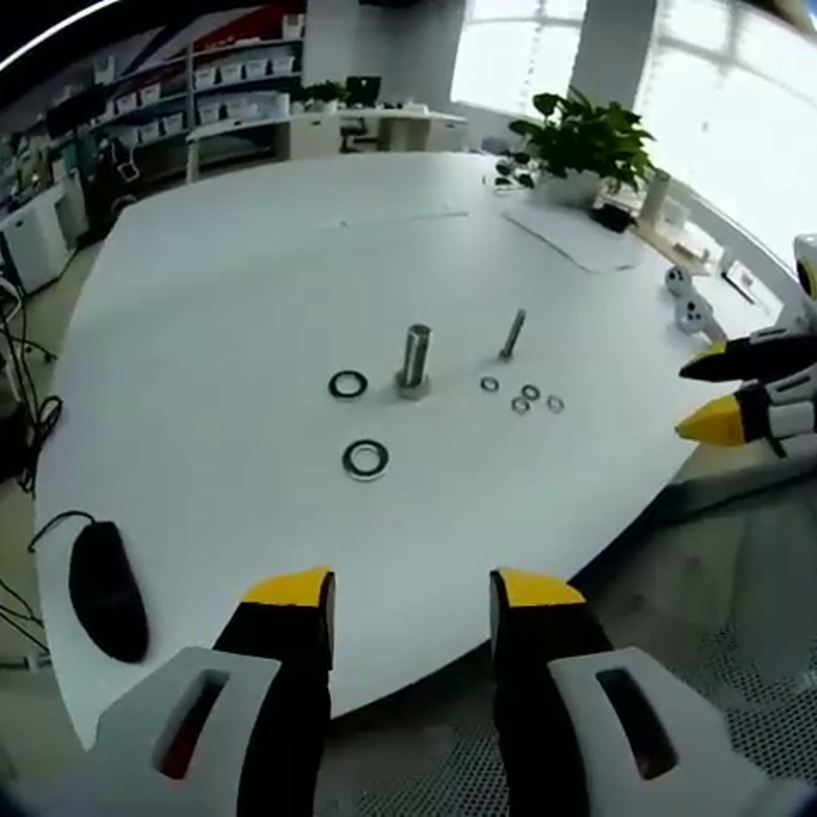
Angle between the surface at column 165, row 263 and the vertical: 90 deg
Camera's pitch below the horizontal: 51 deg
